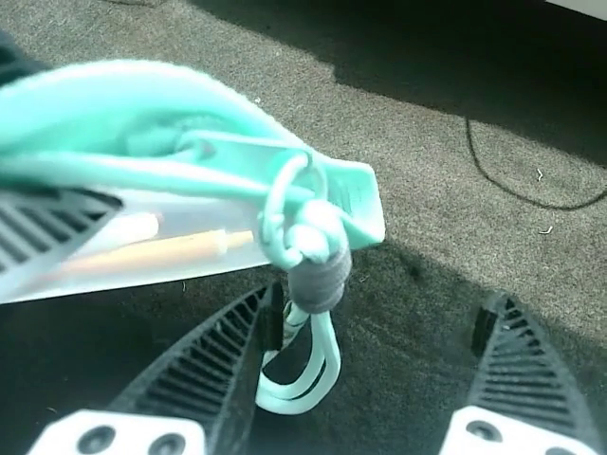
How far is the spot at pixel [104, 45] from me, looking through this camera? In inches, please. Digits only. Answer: 12.6
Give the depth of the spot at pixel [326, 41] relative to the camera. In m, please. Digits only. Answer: 0.327
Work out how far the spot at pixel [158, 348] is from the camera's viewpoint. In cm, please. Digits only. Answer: 21.2
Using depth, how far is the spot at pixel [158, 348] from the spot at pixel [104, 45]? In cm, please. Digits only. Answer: 23.3
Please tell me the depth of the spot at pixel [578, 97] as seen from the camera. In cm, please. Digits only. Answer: 29.2
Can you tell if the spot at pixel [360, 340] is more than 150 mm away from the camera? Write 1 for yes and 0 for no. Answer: 1
